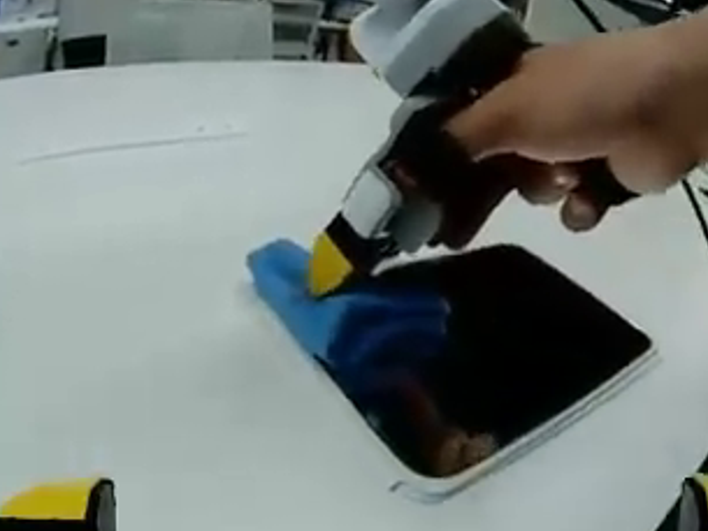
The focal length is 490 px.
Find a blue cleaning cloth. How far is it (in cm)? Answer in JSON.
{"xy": [372, 337], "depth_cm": 26.2}
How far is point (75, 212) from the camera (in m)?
0.369
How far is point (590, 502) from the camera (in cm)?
21.4
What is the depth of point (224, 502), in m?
0.186
